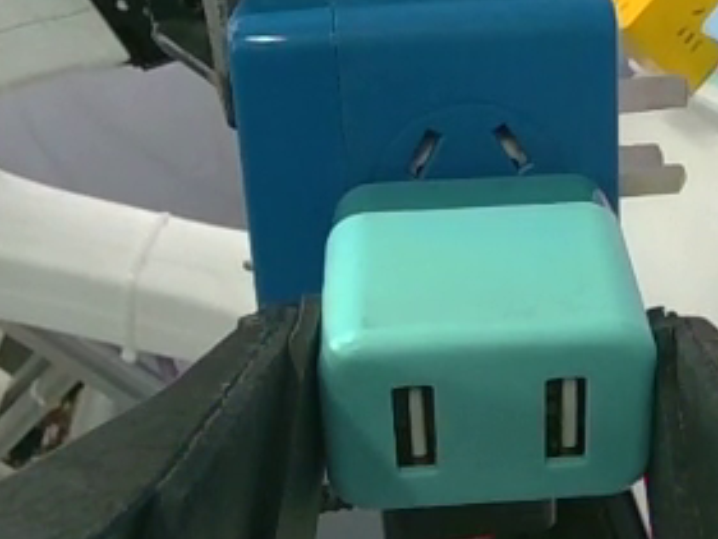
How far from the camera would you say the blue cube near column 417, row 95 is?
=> 6in.
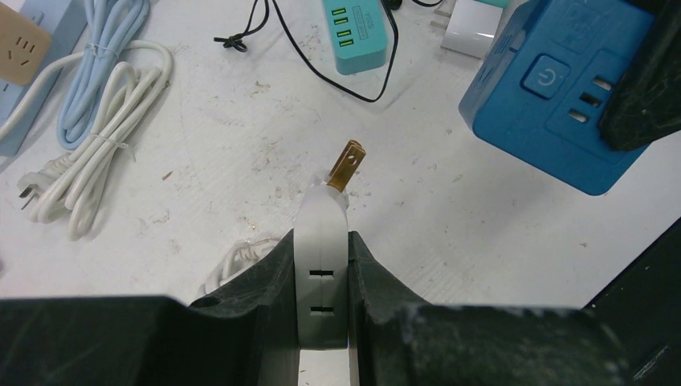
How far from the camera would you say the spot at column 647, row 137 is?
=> 5in.
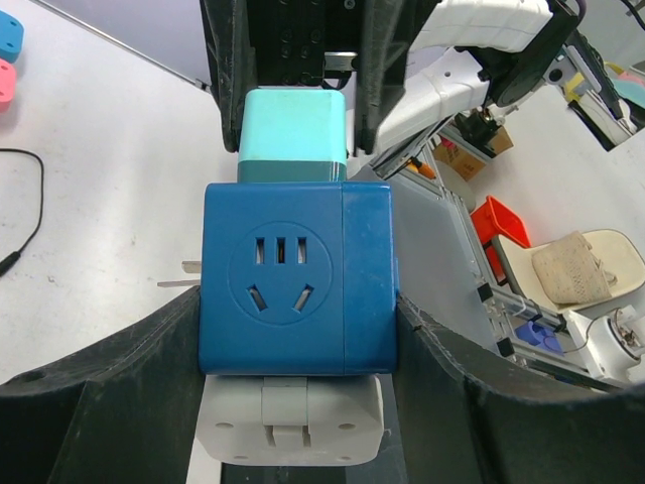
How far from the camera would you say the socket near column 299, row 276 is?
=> 5in.
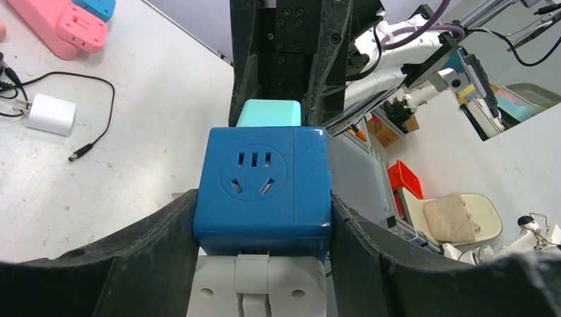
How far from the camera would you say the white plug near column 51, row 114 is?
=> 14in.
